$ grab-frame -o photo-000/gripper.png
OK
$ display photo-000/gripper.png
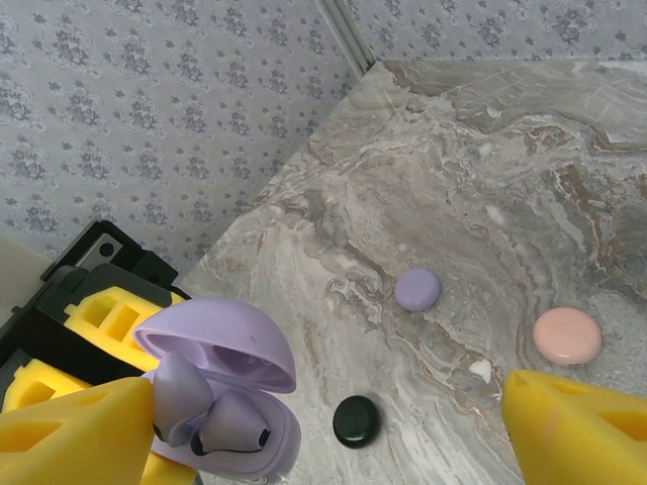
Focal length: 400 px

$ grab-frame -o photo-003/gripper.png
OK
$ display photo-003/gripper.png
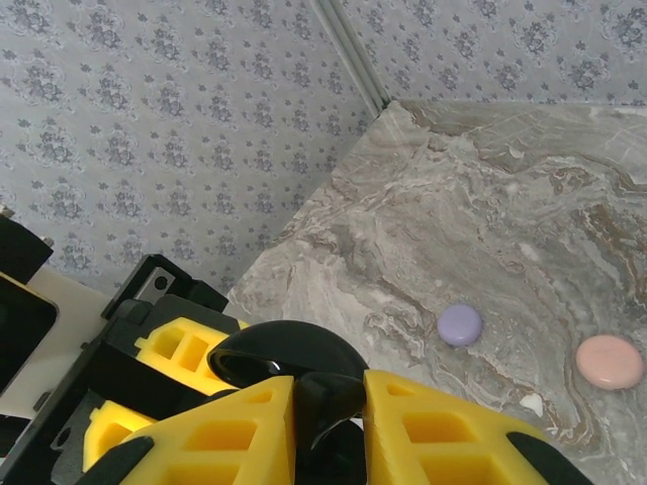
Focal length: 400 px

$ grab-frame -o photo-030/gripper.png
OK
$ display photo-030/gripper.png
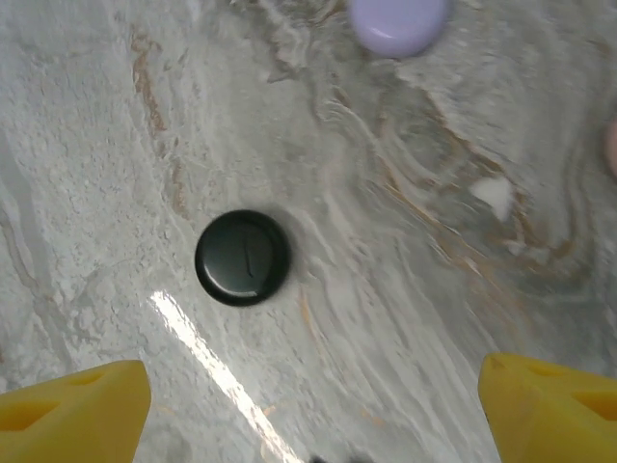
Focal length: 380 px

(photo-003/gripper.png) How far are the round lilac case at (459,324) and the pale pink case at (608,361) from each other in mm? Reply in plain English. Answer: Close to 141 mm.
